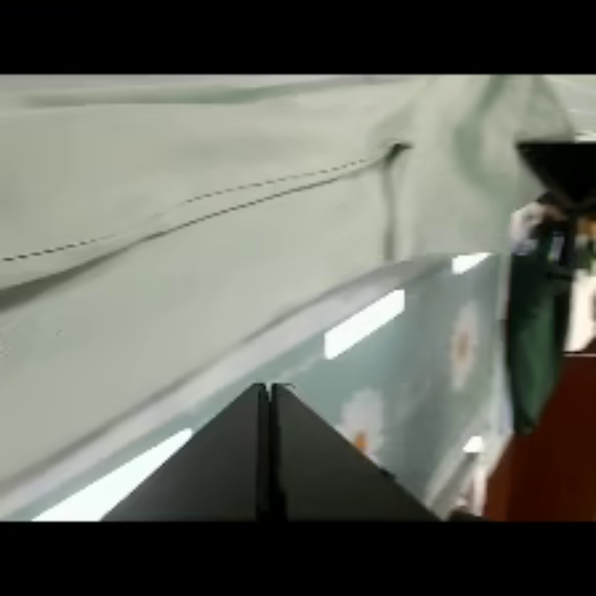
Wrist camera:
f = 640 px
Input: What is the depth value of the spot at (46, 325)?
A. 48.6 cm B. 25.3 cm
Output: B. 25.3 cm
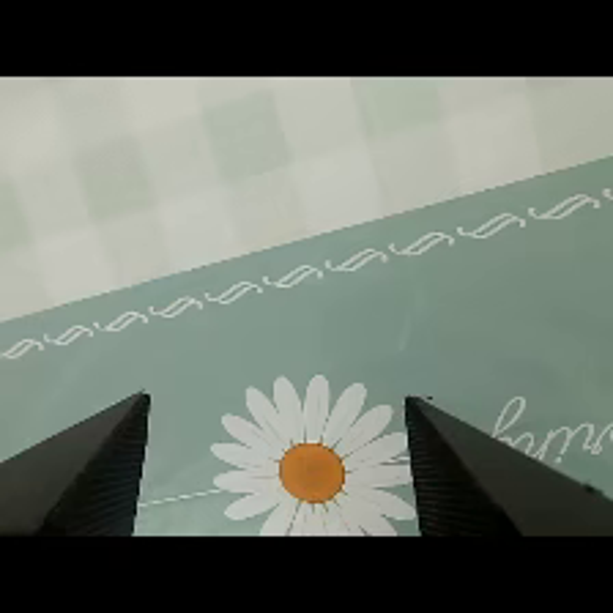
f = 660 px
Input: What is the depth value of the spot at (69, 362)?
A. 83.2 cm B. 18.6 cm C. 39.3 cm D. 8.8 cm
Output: C. 39.3 cm
